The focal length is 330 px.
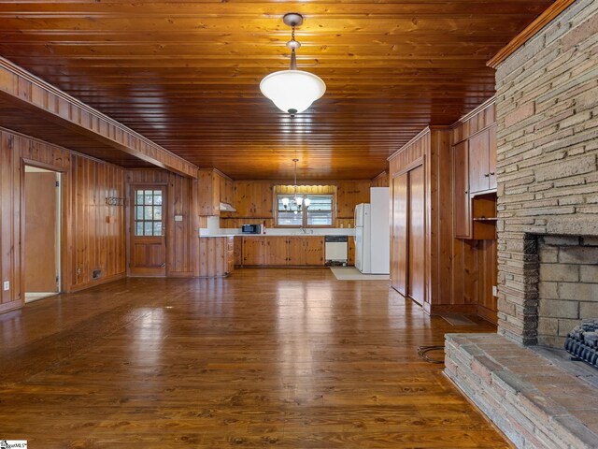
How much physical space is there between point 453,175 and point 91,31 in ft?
13.0

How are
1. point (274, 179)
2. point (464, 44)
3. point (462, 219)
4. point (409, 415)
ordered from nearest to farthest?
point (409, 415) → point (464, 44) → point (462, 219) → point (274, 179)

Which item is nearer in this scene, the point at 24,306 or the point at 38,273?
the point at 24,306

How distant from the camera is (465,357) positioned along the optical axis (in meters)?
2.23

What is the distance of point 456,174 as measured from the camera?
418 centimetres

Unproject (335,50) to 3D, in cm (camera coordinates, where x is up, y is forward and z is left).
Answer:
(130, 246, -27)

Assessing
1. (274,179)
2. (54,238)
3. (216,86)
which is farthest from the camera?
(274,179)

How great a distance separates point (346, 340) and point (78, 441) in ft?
7.32

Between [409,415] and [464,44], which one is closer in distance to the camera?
[409,415]

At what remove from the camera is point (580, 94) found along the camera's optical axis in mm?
1801

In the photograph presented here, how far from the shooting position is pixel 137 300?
5.02 meters

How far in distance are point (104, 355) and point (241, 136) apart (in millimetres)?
3116

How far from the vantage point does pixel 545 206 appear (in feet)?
6.73

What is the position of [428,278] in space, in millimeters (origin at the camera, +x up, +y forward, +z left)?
(-706, 4348, -1702)

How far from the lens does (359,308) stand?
4.54m

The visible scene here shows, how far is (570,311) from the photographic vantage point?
2.19 m

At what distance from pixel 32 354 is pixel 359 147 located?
4.77 meters

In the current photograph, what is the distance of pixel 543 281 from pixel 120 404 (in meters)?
2.90

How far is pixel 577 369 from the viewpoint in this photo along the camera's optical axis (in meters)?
1.90

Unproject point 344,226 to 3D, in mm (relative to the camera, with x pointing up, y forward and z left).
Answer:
(-64, 9117, -1250)

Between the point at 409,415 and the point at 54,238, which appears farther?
the point at 54,238

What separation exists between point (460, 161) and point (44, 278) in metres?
6.59

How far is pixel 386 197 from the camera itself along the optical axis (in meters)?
7.34
